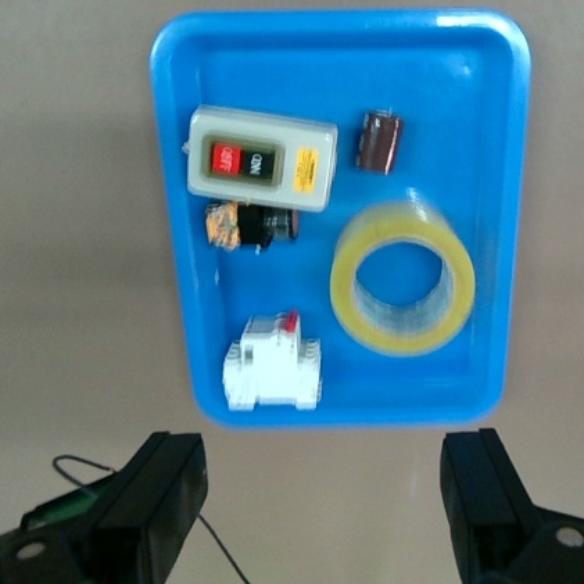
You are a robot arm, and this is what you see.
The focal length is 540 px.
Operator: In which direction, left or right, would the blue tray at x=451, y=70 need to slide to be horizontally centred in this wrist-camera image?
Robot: left
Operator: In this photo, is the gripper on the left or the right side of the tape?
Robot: left
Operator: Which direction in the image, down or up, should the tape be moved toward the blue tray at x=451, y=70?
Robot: up
